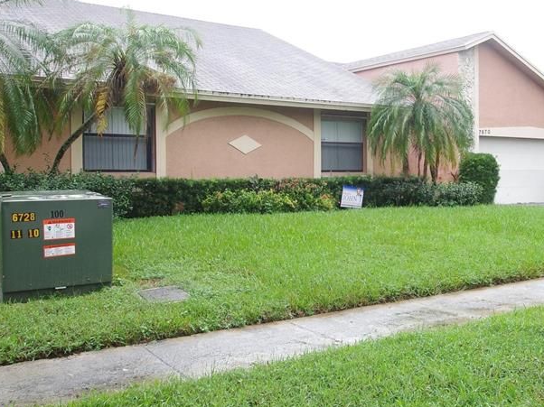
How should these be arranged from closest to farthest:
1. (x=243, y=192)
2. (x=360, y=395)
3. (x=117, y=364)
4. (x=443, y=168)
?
(x=360, y=395), (x=117, y=364), (x=243, y=192), (x=443, y=168)

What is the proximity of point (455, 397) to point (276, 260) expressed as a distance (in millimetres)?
4429

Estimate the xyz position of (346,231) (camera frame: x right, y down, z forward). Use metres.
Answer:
(1.38, 0.51, 10.31)

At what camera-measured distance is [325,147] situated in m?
16.6

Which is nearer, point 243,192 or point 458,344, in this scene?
point 458,344

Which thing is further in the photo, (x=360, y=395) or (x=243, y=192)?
(x=243, y=192)

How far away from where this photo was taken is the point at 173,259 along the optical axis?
816cm

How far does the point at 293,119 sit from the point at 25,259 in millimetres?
10362

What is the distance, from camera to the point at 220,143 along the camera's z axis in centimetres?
1457

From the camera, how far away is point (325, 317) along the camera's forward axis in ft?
19.9

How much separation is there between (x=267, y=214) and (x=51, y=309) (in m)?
7.35

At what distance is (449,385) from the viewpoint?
3897 millimetres

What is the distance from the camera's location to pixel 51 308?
5940 millimetres

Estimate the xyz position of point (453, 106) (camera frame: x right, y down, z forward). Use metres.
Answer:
(5.06, -2.70, 15.34)

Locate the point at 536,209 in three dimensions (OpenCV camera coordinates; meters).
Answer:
(6.91, 0.17, 14.35)

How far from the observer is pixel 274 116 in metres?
15.3

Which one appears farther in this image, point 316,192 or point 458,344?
point 316,192

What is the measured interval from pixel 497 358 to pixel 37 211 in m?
4.96

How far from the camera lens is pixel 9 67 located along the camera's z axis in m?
10.5

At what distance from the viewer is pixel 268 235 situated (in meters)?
9.79

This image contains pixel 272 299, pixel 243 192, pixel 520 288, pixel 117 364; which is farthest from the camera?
pixel 243 192

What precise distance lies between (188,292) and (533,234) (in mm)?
7127

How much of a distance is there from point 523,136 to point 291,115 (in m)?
9.37
